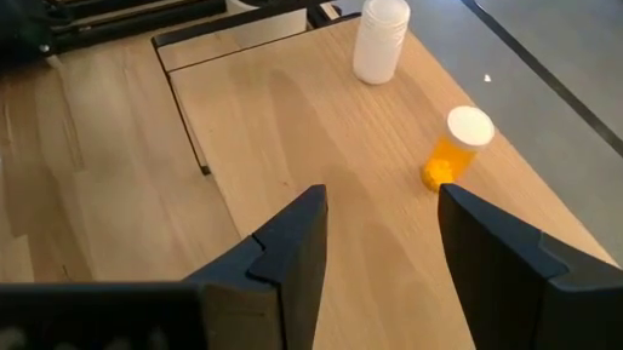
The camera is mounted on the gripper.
the orange bottle seen at (456, 148) or the white bottle seen at (381, 39) nearest fingertips ... The orange bottle.
